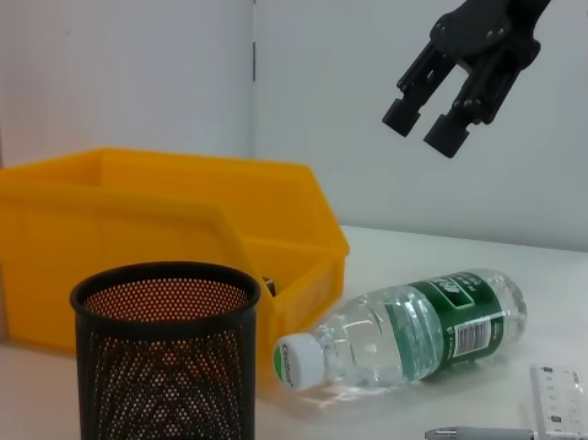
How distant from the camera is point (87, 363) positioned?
31.3 centimetres

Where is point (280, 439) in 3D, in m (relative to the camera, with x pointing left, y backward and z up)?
(0.007, -0.406, -0.120)

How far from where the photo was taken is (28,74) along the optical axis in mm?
533

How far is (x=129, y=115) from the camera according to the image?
0.65 metres

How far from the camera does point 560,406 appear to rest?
42.0 centimetres

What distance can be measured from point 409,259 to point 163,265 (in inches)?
15.91

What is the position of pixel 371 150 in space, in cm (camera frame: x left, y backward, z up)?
(-8.7, -83.9, 7.9)

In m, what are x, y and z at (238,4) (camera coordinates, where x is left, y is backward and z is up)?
(0.060, -0.826, 0.237)

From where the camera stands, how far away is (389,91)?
819 mm

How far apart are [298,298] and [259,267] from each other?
10.2 cm

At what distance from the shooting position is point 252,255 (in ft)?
1.87

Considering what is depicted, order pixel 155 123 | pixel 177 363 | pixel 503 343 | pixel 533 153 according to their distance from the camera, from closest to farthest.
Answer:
pixel 177 363
pixel 503 343
pixel 155 123
pixel 533 153

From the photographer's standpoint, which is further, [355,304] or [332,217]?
[332,217]

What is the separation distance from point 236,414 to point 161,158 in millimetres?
301

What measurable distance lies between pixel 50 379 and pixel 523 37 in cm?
35.8

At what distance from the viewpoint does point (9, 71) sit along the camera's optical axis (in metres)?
0.52

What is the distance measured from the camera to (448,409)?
44.0 cm

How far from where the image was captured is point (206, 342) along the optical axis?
1.003 ft

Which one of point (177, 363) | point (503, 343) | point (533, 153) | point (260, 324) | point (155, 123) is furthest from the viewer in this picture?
point (533, 153)

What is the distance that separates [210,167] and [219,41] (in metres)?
0.27

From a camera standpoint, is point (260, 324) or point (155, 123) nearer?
point (260, 324)

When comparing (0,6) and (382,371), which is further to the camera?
(0,6)

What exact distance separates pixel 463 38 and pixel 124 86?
0.31 m
